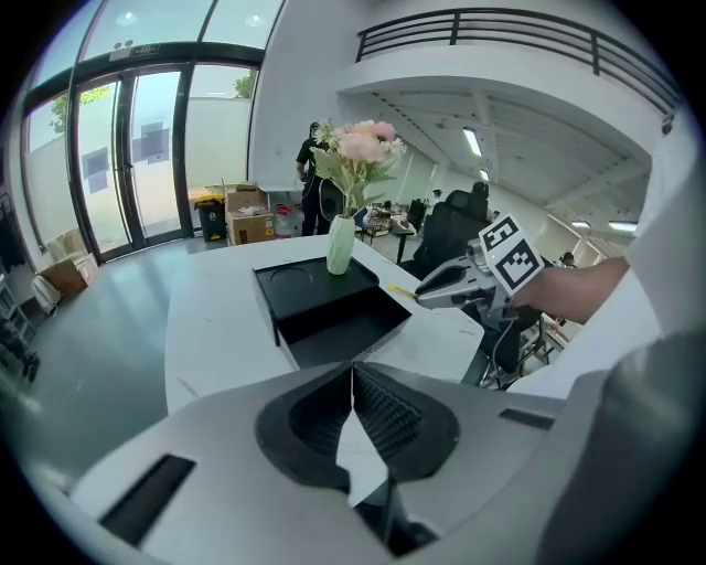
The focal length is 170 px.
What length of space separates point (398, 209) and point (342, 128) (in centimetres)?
497.3

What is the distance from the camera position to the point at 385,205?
4.256 metres

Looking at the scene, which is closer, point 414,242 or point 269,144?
point 269,144

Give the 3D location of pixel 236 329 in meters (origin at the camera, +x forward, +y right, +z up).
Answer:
(0.278, -0.224, -0.093)

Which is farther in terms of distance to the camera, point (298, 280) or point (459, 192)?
point (459, 192)

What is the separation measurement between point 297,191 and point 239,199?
0.761m

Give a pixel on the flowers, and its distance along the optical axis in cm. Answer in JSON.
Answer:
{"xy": [357, 149], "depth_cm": 23.7}

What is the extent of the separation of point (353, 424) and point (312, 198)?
192.3 cm

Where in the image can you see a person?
[311,156]

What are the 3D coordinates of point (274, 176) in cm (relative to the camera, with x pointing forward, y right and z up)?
(210.8, -116.5, 157.9)

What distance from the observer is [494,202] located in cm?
381.1

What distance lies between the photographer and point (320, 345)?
29.1 centimetres

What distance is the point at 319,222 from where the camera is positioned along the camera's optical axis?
1.941 meters

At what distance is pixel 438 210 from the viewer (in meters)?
1.264

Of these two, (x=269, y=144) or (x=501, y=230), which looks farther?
(x=269, y=144)

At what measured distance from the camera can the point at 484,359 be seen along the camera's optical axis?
3.706ft

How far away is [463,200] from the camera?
42.92 inches

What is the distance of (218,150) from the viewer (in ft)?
5.123

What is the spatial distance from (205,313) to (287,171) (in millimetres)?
2675
